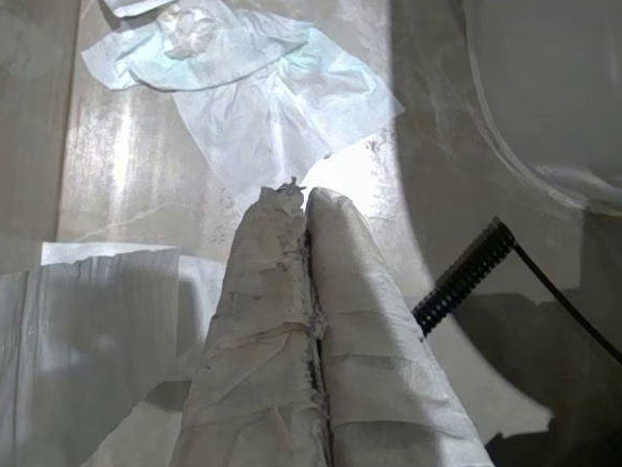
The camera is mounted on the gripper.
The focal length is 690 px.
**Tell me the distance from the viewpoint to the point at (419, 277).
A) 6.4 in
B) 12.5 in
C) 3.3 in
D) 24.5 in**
D

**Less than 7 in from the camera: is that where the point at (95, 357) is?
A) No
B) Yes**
A

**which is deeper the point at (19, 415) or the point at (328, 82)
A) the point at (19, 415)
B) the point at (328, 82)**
B

